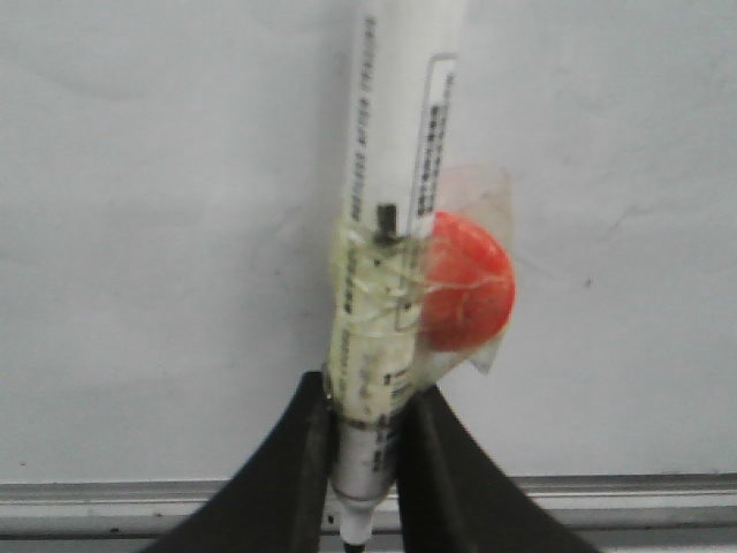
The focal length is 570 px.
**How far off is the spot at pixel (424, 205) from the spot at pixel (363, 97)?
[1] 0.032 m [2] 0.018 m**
2

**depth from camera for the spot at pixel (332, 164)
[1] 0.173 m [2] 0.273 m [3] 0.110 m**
3

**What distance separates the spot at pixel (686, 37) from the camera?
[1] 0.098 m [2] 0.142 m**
1

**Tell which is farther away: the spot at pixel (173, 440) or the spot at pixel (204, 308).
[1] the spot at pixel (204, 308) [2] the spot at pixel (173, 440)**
2

